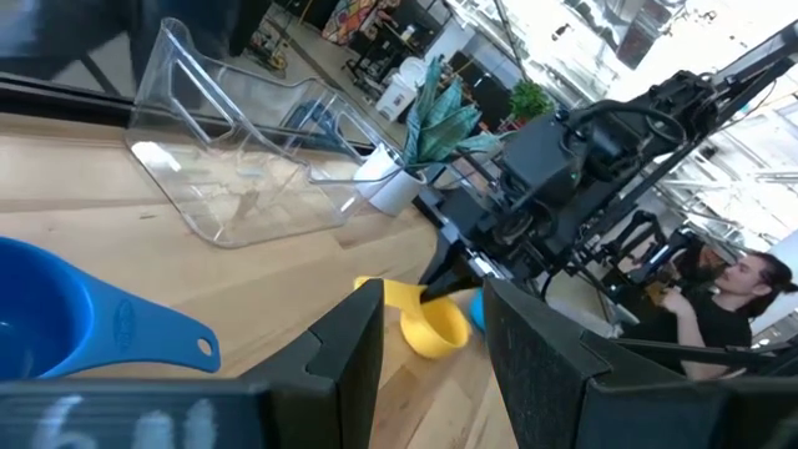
To stop the blue cup at (79,326) from being pushed sideways into the yellow cup at (437,329), which side of the blue cup at (79,326) should a stopper go on, right or left, as the camera sees it?

Right.

If the yellow cup at (437,329) were pushed sideways until it fit snugly against the blue cup at (79,326), which way would it travel in the photo, right or left?

Left.

If a ripple spread out evenly in all directions from the camera, which object would it pass first, the yellow cup at (437,329) or the blue cup at (79,326)?

The blue cup.

